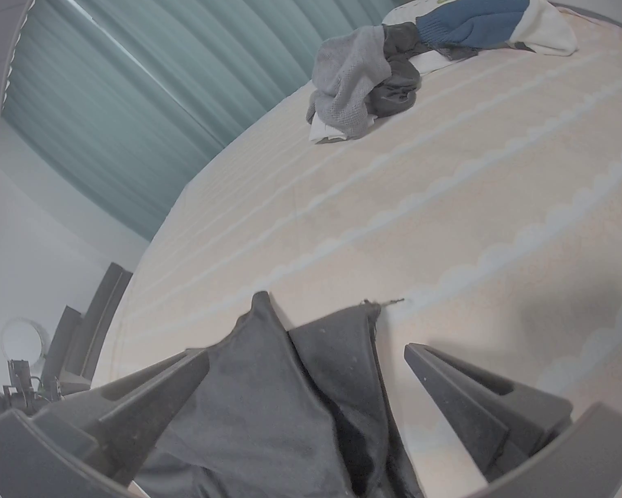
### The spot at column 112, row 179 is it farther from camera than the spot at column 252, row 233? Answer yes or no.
yes

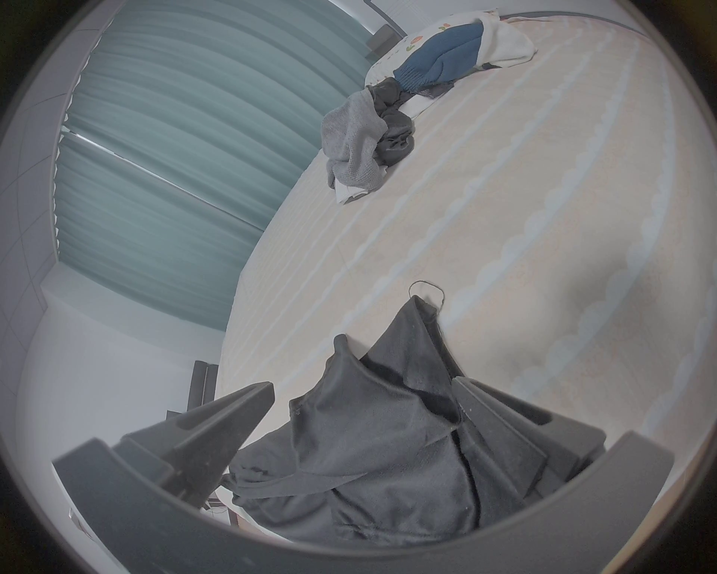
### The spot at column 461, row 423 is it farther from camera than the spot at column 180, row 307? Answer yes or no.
no

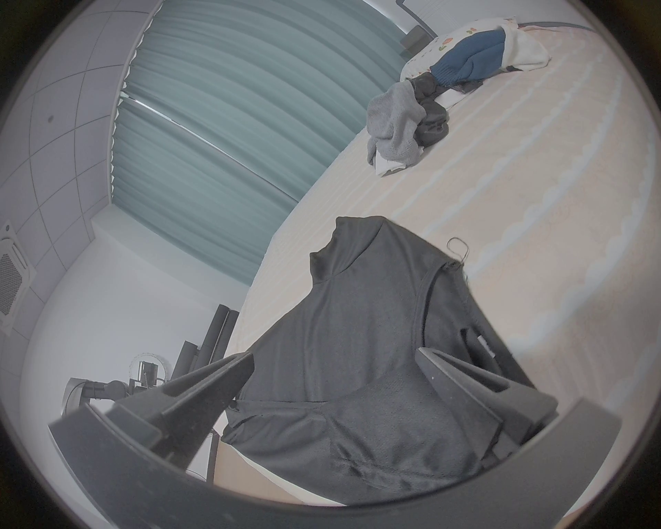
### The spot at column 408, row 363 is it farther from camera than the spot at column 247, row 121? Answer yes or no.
no

